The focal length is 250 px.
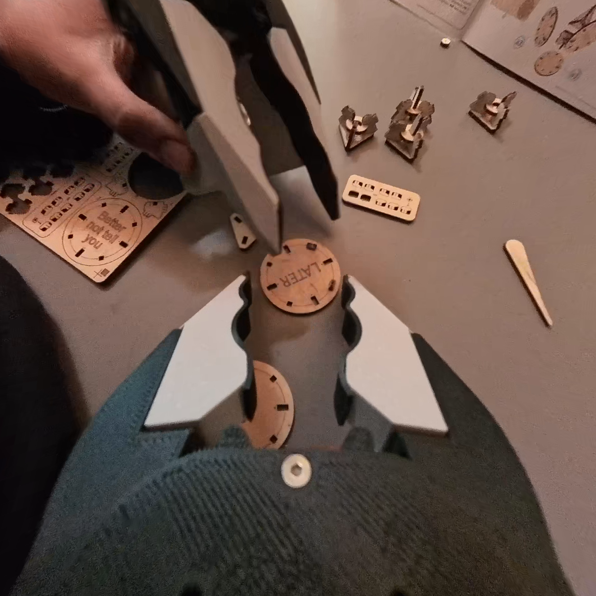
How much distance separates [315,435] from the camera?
13.5 centimetres

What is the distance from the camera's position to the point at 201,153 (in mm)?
106

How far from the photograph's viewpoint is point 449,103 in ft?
0.71

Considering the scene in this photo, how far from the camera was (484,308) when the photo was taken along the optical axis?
15.8 cm

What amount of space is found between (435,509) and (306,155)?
6.35 inches

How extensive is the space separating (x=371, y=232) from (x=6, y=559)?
0.24 metres

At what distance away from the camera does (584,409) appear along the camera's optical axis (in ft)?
0.46

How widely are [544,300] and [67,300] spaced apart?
11.96 inches

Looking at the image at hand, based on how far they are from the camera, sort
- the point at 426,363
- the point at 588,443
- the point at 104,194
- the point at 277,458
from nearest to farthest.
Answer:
the point at 277,458, the point at 426,363, the point at 588,443, the point at 104,194

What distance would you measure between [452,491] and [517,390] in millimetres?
137

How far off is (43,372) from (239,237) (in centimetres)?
13.2

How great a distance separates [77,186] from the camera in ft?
0.60

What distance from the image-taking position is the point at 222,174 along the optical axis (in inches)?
4.23

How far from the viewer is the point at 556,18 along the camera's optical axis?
7.74 inches

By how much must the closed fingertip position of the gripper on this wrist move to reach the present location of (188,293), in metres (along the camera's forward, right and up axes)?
(0.008, -0.070, -0.012)

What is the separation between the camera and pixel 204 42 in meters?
0.10

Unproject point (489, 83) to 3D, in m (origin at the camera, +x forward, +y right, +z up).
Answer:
(0.225, 0.172, 0.193)

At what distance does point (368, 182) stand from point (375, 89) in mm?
108

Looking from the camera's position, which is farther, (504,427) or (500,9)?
(500,9)

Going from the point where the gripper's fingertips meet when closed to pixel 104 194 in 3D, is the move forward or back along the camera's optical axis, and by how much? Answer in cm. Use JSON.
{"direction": "forward", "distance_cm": 2.9}

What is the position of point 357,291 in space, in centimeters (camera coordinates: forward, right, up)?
(11.5, 2.7, 0.3)

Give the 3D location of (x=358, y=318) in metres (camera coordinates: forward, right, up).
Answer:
(0.098, 0.024, -0.008)

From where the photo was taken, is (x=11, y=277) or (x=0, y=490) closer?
(x=0, y=490)

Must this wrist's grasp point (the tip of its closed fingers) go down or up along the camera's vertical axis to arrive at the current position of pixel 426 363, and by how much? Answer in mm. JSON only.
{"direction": "down", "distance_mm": 35}

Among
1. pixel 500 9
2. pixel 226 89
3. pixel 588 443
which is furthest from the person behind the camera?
pixel 500 9

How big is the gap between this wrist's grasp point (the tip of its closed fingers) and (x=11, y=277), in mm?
176

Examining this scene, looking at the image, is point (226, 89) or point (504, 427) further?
point (504, 427)
